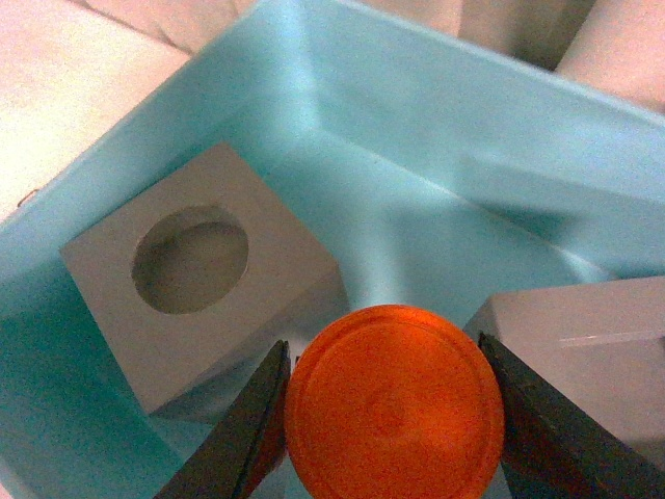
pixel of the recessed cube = x=198, y=274
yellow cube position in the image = Not in view.
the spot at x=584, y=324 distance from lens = 14.5 cm.
